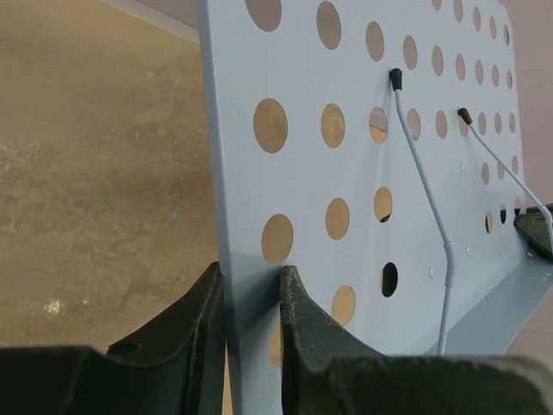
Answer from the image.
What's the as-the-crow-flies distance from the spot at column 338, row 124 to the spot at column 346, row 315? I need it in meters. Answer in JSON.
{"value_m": 0.090}

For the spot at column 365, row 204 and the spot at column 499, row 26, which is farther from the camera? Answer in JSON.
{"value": "spot at column 499, row 26"}

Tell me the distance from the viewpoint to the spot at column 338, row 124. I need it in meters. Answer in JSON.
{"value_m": 0.172}

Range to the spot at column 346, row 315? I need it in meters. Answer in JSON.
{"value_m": 0.177}

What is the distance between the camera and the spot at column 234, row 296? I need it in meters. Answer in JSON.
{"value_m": 0.124}

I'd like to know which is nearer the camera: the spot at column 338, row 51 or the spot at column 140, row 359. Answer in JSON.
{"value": "spot at column 140, row 359"}

